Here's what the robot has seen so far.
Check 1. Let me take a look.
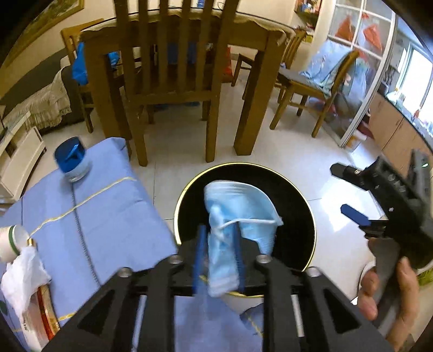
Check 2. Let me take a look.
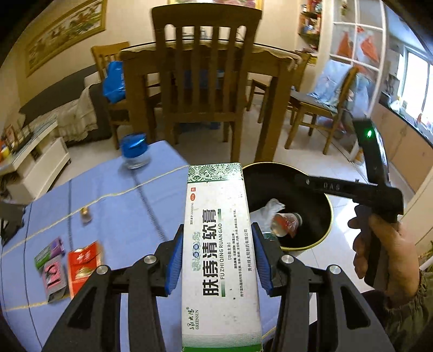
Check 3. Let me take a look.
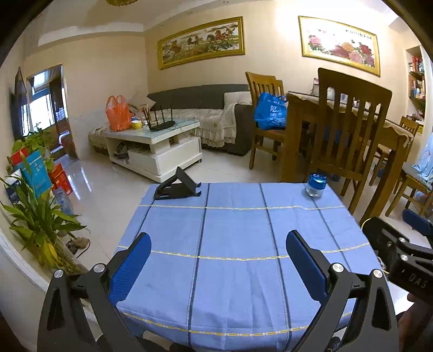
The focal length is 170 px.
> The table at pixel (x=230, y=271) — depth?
Depth: 29.6 centimeters.
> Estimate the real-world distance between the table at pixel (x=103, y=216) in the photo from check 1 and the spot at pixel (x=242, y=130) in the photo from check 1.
~79.7 centimeters
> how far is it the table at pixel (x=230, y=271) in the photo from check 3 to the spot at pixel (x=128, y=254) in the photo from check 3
I get 26.4 centimeters.
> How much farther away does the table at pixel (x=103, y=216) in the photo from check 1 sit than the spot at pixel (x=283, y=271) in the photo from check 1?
Just about 12.8 centimeters.
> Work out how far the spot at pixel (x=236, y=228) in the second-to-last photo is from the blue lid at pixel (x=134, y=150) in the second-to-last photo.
Roughly 28.1 centimeters in a straight line.
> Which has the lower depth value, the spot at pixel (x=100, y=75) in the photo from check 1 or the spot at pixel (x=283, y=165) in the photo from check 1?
The spot at pixel (x=100, y=75) in the photo from check 1, by the look of it.
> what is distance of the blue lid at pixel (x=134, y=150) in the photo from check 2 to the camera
That's 30.1 centimeters.
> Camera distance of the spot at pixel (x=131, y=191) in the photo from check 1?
Looks like 22.5 centimeters.
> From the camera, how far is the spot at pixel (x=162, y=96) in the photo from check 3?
Approximately 285.1 centimeters.
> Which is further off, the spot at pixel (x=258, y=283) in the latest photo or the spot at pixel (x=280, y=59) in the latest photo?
The spot at pixel (x=280, y=59) in the latest photo is more distant.
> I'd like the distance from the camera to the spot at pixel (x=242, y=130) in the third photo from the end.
Around 85.1 centimeters.
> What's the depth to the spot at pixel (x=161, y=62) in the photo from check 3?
267.1 centimeters from the camera.
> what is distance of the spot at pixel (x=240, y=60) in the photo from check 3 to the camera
201.5 centimeters or so.
